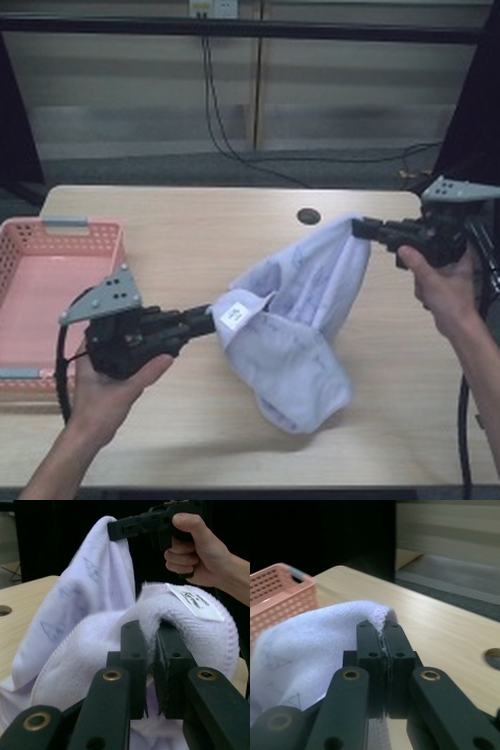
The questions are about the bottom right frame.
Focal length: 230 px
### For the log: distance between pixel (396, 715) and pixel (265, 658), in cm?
approximately 13.4 centimeters

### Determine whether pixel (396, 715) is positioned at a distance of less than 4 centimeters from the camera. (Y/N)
N

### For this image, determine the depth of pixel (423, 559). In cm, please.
approximately 211.2 centimeters

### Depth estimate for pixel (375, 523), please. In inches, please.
approximately 50.2 inches

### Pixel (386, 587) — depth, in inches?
approximately 23.4 inches

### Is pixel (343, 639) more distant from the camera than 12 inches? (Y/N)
N

